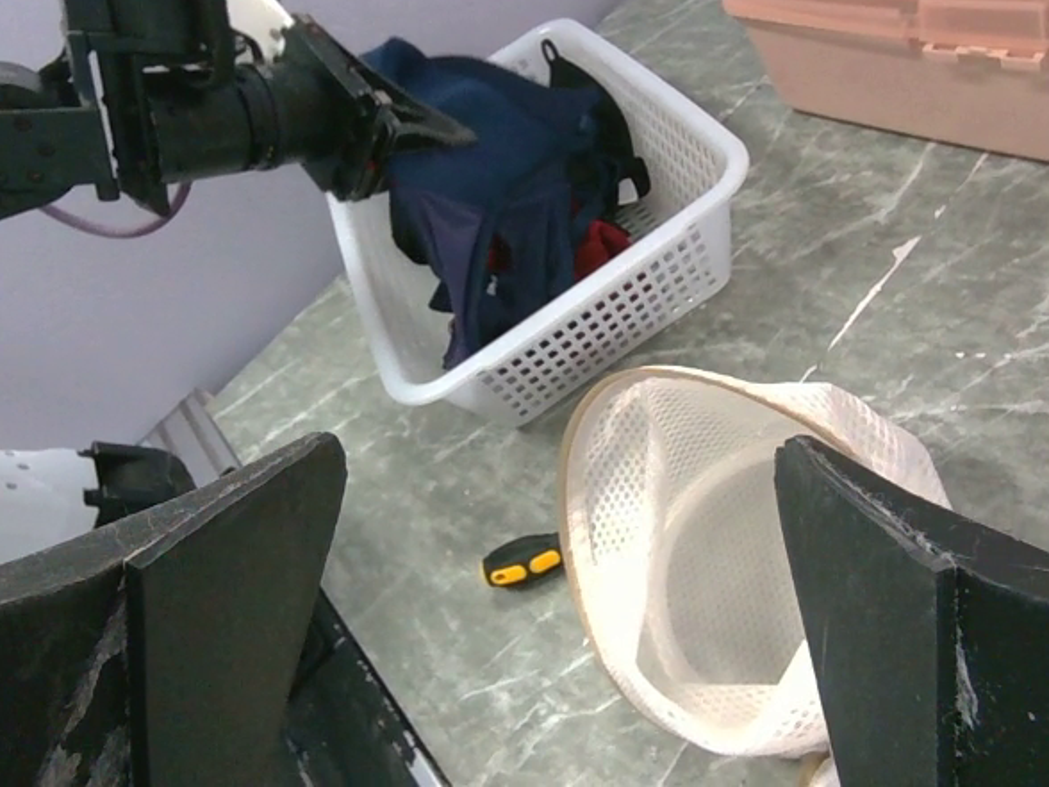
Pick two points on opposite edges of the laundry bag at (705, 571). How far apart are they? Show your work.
Physical size: about 14.5 cm
Opposite edges: (638, 708), (797, 384)
Size in pixels = sqrt((797 - 638)^2 + (708 - 384)^2) = 361 px
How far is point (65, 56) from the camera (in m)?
0.366
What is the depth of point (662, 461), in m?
0.383
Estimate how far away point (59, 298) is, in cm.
67.4
